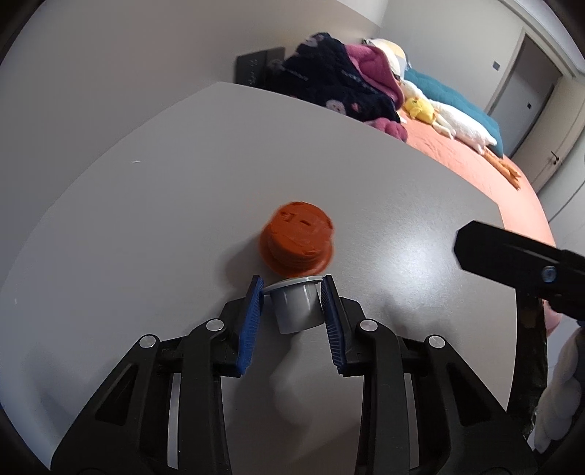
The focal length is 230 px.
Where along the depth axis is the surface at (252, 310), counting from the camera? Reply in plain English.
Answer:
The depth is 9.1 cm.
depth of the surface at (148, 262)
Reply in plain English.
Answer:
It's 12.7 cm away.
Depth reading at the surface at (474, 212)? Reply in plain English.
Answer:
21.8 cm, roughly.
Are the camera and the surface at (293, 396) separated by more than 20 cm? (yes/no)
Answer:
No
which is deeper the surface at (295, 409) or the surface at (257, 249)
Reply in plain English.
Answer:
The surface at (257, 249) is farther.
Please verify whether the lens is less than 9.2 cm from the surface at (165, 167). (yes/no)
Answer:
No
